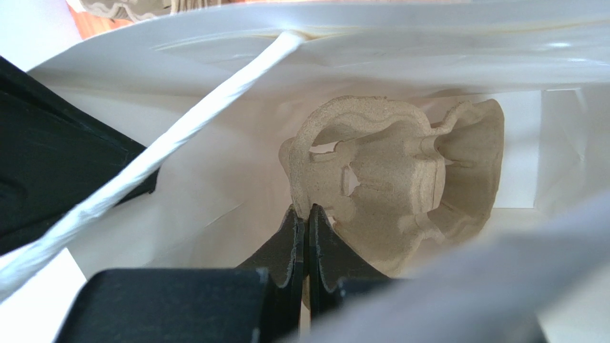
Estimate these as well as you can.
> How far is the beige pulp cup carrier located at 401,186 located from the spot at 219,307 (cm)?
12.7 cm
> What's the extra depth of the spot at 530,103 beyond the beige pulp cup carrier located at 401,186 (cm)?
10.7 cm
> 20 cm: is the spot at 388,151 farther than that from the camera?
No
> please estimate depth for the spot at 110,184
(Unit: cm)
8.1 cm
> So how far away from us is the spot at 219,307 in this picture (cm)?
3.1 cm
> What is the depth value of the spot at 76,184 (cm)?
7.8 cm
